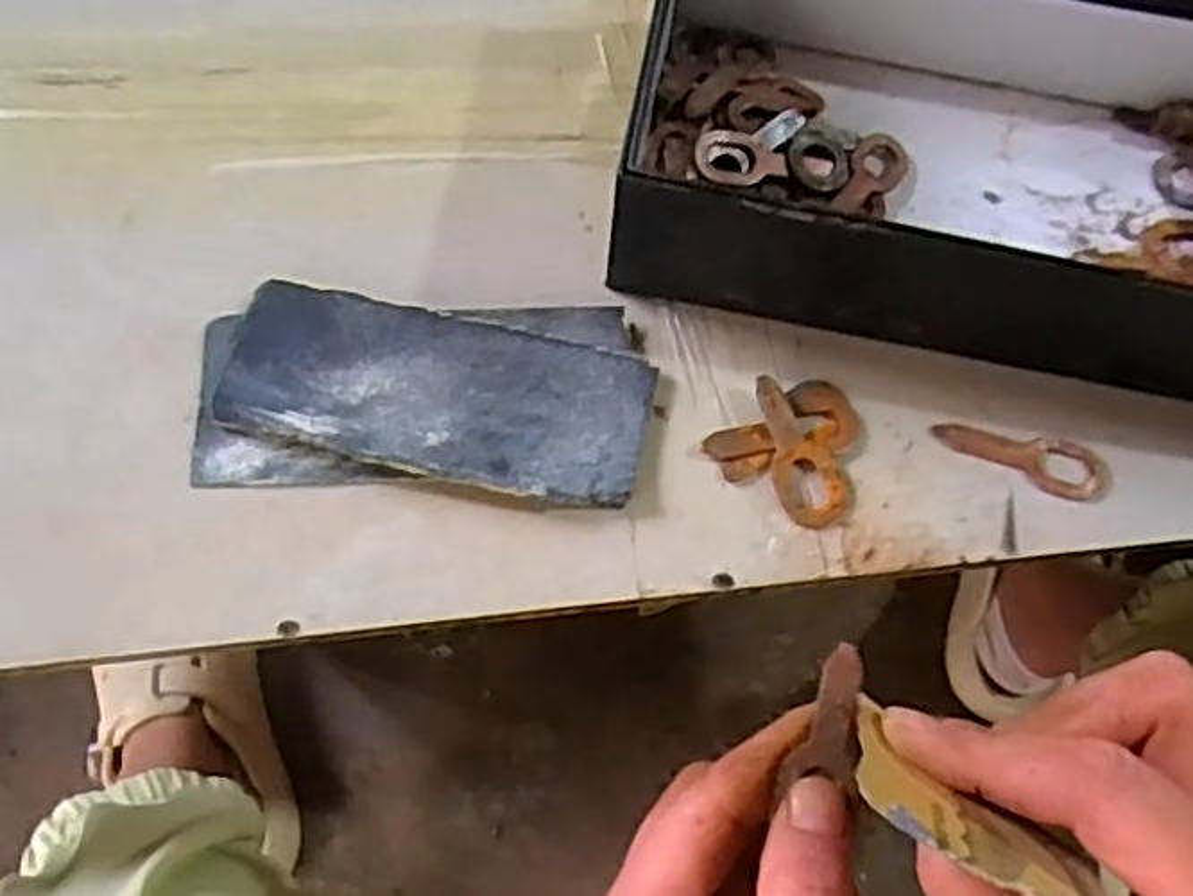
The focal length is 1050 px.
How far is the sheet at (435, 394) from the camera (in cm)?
34.0
